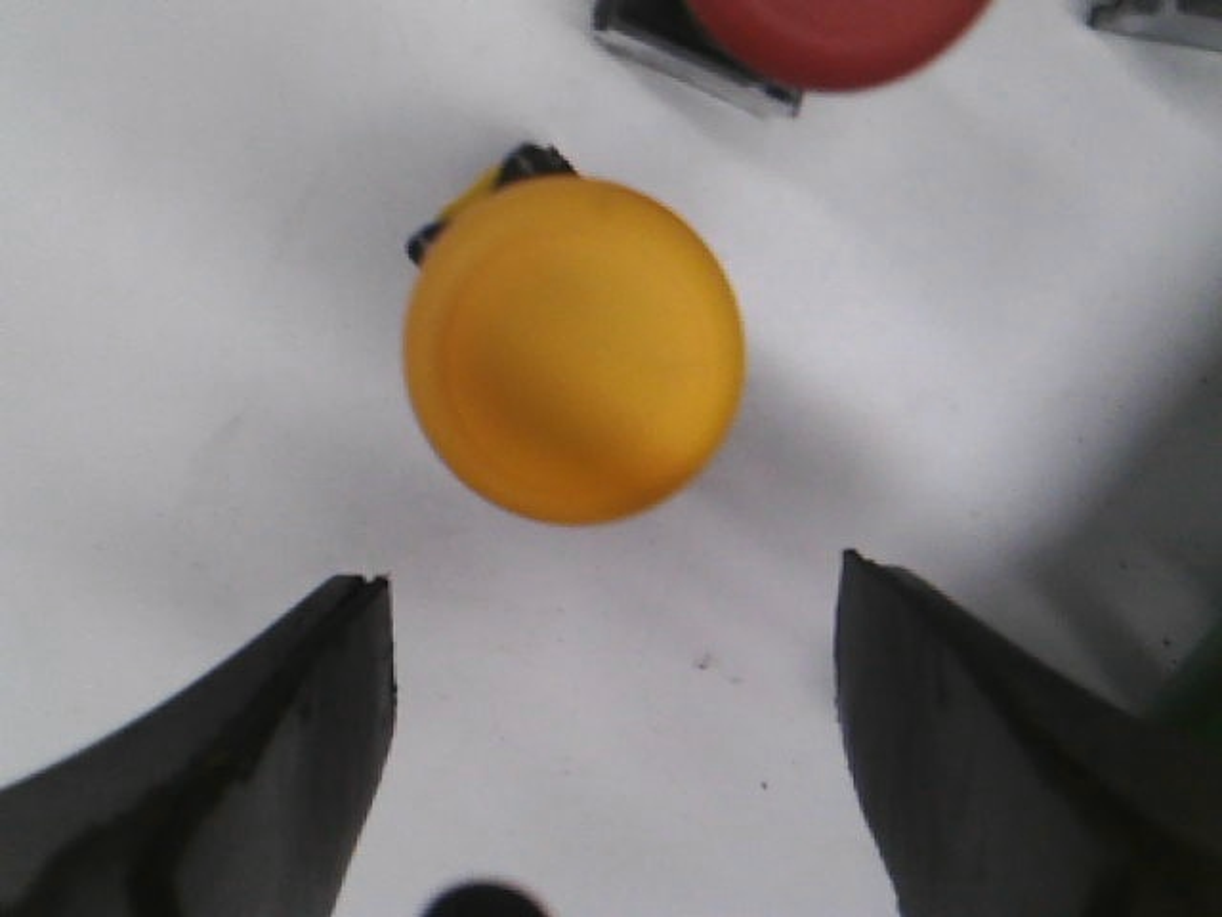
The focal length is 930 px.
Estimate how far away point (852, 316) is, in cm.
18.3
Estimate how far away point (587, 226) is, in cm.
9.9
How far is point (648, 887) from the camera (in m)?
0.21
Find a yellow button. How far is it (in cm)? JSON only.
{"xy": [575, 358], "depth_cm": 10.2}
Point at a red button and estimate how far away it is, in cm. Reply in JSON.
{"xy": [804, 42], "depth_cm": 9.7}
